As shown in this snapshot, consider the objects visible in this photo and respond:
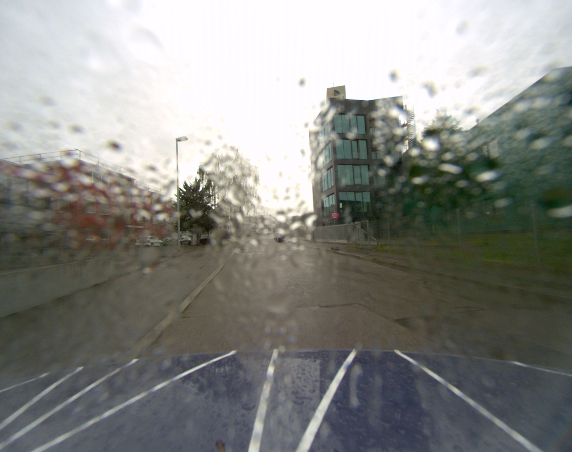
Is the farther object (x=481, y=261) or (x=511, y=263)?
(x=481, y=261)

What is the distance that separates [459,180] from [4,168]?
1136 inches

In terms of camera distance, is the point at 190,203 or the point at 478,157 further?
the point at 190,203

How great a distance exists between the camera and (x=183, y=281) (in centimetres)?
813

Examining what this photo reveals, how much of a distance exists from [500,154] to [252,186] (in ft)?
76.2

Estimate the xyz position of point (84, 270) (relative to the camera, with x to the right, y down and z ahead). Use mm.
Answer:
(-5602, 1235, 6270)

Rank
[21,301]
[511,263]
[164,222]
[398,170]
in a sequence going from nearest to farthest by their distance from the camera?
1. [21,301]
2. [511,263]
3. [398,170]
4. [164,222]

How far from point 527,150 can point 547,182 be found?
2.33 m

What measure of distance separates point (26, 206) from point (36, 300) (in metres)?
17.7

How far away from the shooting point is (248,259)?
1530cm

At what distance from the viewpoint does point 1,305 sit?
404 cm

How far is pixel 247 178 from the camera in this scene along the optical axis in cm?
3196

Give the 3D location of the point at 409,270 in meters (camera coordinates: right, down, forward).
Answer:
(4.80, 1.75, 9.39)

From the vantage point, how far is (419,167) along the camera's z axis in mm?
15472

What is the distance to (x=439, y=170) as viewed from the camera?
17.0m

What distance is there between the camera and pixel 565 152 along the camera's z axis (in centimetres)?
1235

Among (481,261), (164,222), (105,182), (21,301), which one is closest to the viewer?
(21,301)

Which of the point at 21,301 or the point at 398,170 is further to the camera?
the point at 398,170

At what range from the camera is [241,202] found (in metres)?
32.4

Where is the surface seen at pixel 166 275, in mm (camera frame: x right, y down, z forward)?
(-4901, 2016, 9354)

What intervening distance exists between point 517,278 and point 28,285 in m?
12.2

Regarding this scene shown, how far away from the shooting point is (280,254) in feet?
57.3

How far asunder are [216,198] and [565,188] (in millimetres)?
31439
